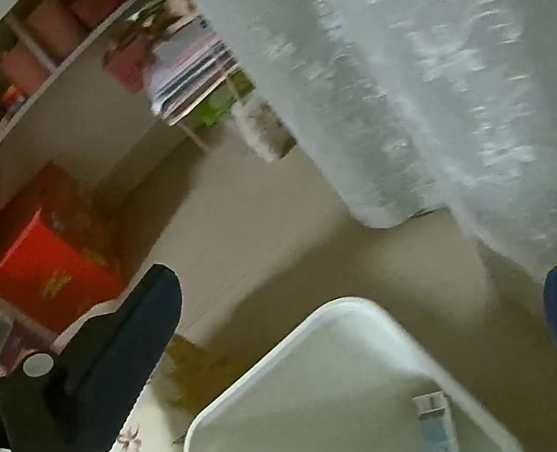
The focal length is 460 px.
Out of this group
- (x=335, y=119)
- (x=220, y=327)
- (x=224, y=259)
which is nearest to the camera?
(x=335, y=119)

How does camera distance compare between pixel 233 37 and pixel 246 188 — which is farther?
pixel 246 188

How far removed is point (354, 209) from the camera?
0.667 metres

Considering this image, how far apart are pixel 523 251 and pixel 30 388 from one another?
34.4cm

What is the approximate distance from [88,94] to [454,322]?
1097 mm

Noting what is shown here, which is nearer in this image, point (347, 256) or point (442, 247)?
point (442, 247)

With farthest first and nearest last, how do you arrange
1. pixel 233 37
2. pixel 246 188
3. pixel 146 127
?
pixel 146 127 → pixel 246 188 → pixel 233 37

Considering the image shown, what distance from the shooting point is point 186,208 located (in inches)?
44.26

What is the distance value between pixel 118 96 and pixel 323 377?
3.502 ft

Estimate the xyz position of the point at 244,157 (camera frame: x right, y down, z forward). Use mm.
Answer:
(-83, -163, 1087)

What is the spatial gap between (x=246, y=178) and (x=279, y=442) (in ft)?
2.260

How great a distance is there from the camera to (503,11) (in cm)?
15.6

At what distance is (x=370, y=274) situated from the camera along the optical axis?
2.223ft

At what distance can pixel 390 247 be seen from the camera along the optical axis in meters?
0.681

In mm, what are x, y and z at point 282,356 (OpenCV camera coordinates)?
(1, 110, 372)

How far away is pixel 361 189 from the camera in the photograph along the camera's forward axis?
60.8 centimetres

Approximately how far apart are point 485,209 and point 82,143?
1.195 metres

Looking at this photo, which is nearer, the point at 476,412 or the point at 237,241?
the point at 476,412

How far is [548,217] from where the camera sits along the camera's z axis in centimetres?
26.1

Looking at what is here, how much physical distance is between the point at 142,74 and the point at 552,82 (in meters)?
1.032

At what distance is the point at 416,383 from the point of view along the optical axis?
0.457 m

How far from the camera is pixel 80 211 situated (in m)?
1.139

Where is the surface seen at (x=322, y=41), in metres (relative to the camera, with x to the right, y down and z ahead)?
(0.041, -0.185, 0.431)
